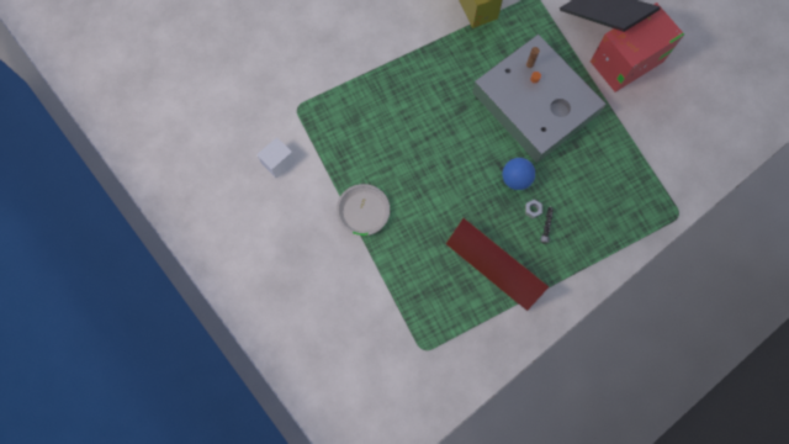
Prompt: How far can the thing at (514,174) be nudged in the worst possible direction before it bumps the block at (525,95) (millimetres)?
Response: 15

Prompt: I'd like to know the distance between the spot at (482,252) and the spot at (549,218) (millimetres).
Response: 97

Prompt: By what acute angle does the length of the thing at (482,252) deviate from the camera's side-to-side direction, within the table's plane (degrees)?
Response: 41

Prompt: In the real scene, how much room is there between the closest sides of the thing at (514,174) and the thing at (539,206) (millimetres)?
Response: 17

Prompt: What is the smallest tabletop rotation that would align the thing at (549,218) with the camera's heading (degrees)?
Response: 14

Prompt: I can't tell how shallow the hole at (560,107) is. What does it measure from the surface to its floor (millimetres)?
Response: 12

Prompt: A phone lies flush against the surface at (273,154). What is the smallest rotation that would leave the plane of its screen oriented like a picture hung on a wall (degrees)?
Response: 90

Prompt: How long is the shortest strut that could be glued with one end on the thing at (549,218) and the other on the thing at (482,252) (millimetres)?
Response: 47

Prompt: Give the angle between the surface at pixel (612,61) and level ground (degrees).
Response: 90

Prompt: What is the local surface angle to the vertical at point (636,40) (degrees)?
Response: 90

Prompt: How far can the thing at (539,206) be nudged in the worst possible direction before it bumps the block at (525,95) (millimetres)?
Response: 52

